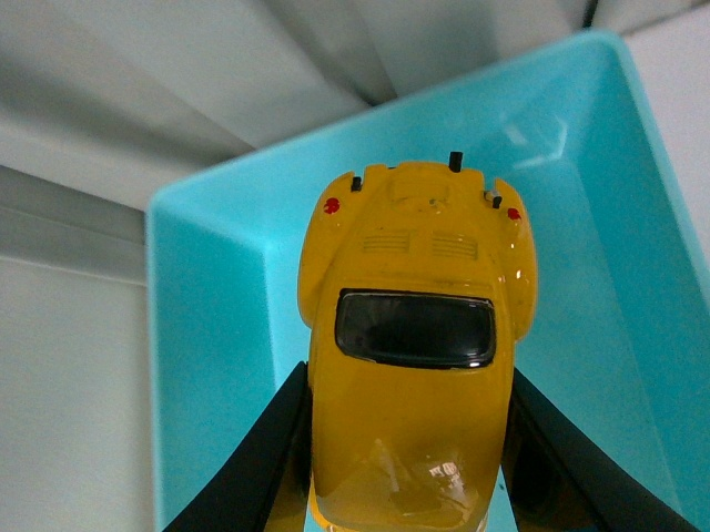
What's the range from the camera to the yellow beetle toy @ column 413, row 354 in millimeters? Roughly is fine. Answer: 73
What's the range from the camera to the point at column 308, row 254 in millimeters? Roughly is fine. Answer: 84
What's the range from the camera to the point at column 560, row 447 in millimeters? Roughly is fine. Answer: 68
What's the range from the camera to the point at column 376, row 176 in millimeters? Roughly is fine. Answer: 87
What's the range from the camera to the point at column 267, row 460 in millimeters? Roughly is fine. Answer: 66
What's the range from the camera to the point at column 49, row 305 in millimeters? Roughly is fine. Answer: 303
